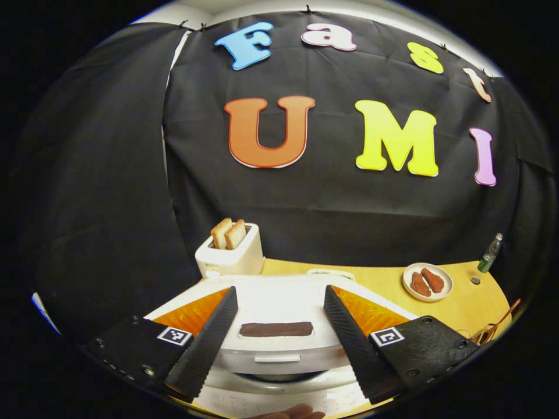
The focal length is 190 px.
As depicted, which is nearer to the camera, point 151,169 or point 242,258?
point 242,258

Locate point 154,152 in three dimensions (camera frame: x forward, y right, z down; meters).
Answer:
(0.535, -0.456, -0.234)

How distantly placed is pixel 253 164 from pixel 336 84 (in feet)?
1.414

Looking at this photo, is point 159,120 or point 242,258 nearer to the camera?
point 242,258

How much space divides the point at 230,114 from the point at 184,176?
315 millimetres

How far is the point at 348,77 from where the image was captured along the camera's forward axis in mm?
445

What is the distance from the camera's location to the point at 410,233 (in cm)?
56.4

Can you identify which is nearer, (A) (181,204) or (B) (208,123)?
(B) (208,123)

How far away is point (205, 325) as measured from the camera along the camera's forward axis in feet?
0.256

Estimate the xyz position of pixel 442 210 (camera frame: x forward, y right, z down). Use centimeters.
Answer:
(50.1, 61.0, 0.3)

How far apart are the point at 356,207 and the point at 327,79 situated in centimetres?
51.6

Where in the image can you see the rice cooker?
(277, 340)

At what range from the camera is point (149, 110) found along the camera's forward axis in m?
0.457

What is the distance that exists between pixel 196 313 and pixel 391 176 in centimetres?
63.6

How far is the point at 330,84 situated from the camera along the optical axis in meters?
0.470

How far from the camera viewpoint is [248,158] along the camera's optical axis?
593 millimetres

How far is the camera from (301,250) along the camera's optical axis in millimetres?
667

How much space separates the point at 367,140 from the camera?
50.9cm
